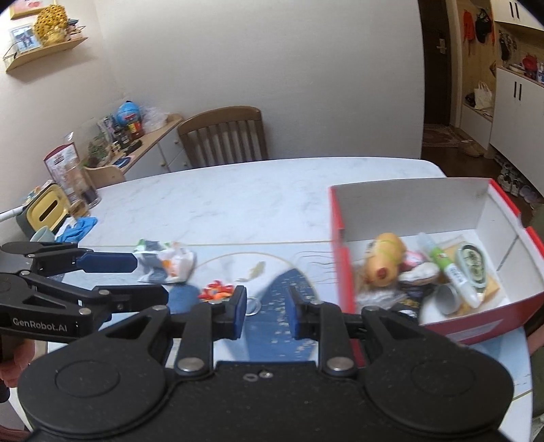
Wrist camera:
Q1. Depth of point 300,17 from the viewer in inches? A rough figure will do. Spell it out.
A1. thirty-two inches

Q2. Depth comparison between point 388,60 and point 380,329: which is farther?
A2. point 388,60

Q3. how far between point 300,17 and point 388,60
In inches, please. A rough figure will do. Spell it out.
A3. eighteen inches

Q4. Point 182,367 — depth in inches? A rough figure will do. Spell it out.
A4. two inches

